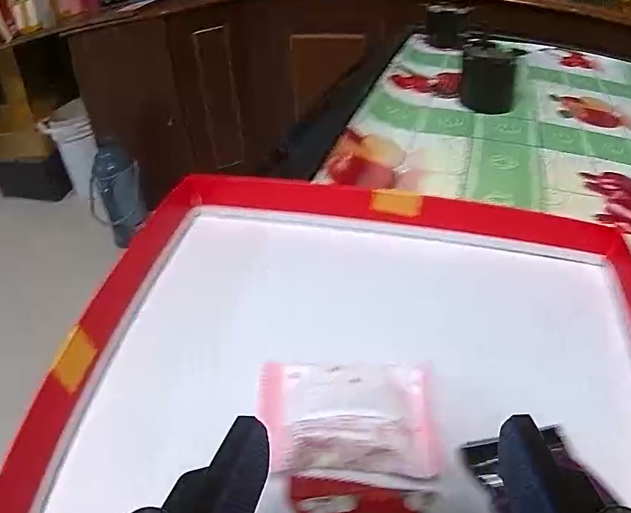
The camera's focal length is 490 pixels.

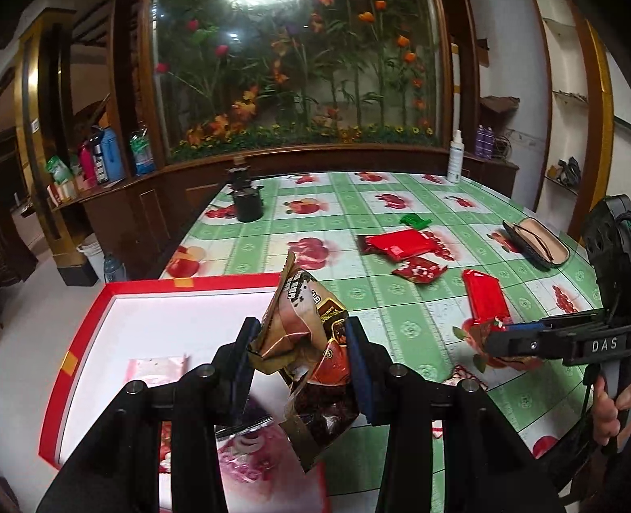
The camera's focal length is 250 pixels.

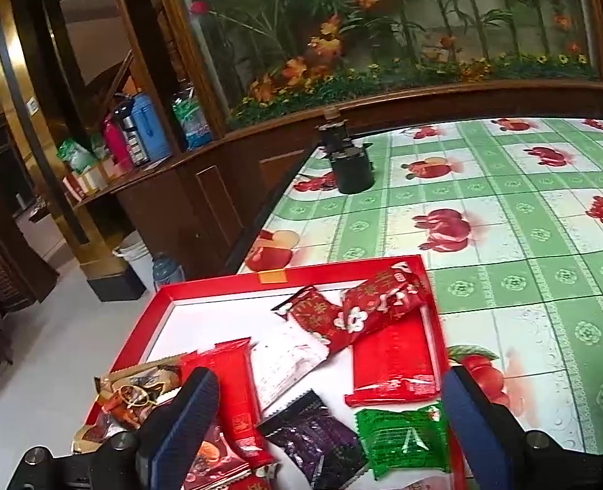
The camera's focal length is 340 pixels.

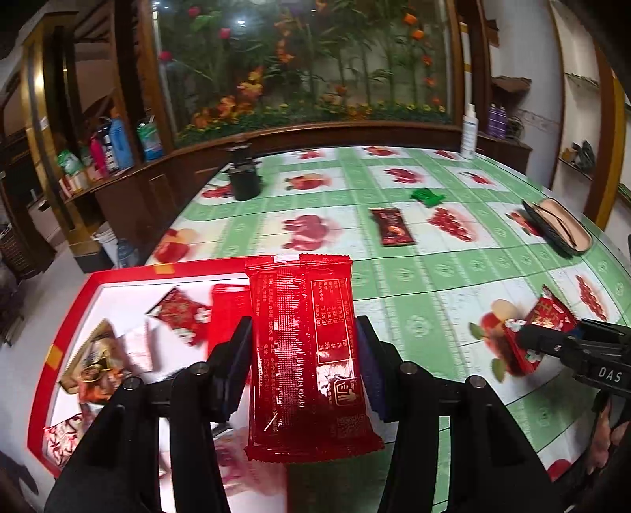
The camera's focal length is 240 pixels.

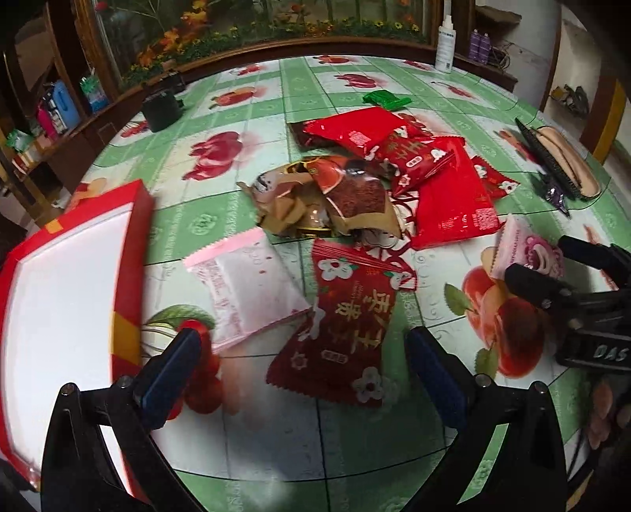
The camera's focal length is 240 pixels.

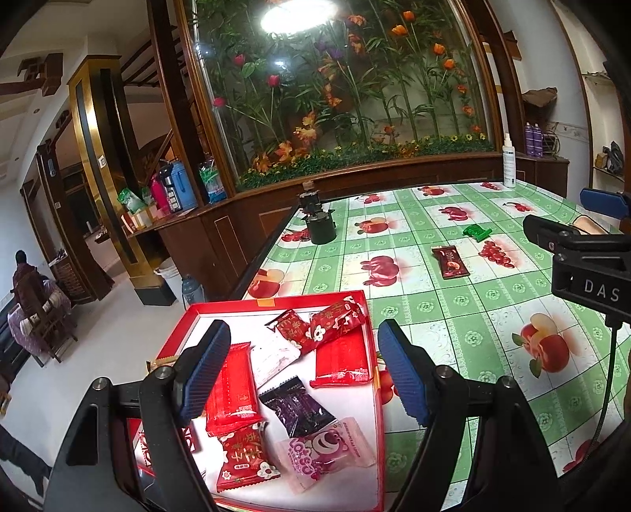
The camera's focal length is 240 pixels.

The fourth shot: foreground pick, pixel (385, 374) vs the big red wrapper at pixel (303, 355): Pixel (385, 374).
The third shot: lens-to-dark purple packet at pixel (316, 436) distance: 17cm.
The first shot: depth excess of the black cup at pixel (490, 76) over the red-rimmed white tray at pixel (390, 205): 15cm.
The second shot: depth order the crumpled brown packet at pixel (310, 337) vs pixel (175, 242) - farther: Pixel (175, 242).
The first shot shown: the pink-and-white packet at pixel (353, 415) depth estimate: 17cm.
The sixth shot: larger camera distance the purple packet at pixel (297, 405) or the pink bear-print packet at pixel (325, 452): The purple packet.
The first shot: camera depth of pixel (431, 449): 17cm.
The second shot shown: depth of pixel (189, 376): 7cm.
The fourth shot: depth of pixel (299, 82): 108cm.
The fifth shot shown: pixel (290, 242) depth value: 15cm.
